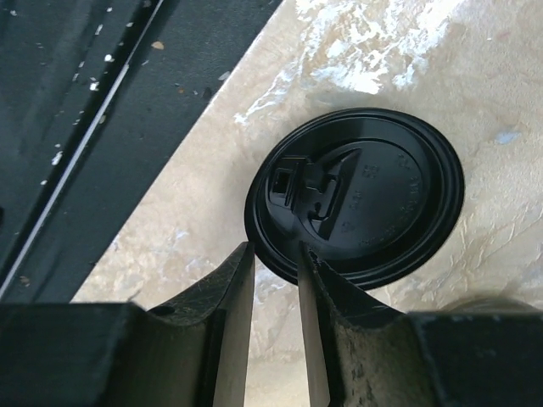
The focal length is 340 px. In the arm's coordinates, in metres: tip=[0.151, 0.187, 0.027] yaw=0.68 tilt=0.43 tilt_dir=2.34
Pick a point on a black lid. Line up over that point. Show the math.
Black lid: pixel (362, 184)
Going straight down, the gripper lands at: (276, 233)
Gap right in the picture ≈ 0.039 m
Gap up in the picture ≈ 0.025 m
Picture right, in the arm's axes = (cos(yaw), sin(yaw)) = (cos(0.68), sin(0.68)) = (0.778, 0.629)
Picture up, in the arm's axes = (-sin(yaw), cos(yaw)) = (-0.629, 0.778)
Move = gap right × picture right + gap up × picture up = 0.039 × (0.778, 0.629) + 0.025 × (-0.629, 0.778) = (0.015, 0.044) m
Target = tip + move = (0.151, 0.187) + (0.015, 0.044) = (0.166, 0.231) m
Length of the move = √(0.015² + 0.044²) = 0.046 m
Lined up already (within 0.02 m)? 0.046 ≥ 0.02, so no
